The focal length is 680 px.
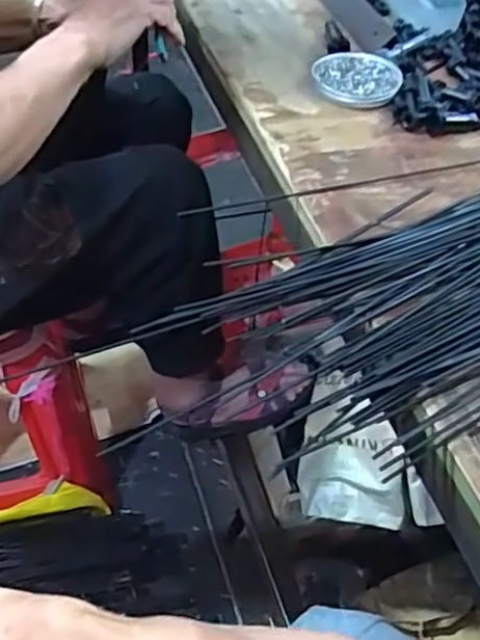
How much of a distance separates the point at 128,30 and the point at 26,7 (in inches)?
8.88

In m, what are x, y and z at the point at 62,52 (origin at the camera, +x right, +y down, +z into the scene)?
(-0.155, -0.231, 0.615)

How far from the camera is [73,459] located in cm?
110.2

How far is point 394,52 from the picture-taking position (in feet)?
2.40

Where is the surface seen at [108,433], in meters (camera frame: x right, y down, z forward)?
(-0.248, 0.217, 1.265)

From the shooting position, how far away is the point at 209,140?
1.22 m

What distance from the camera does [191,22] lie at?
2.618 feet

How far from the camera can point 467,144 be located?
654 mm

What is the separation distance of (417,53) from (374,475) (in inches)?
19.60

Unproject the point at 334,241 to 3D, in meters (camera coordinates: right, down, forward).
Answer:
(0.074, -0.060, 0.545)

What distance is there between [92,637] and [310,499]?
695mm

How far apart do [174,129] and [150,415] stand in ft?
1.70

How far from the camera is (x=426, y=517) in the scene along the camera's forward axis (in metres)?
0.82

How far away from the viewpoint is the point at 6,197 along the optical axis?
2.329ft

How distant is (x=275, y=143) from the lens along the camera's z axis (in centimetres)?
63.9

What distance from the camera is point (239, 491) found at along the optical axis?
110.1cm
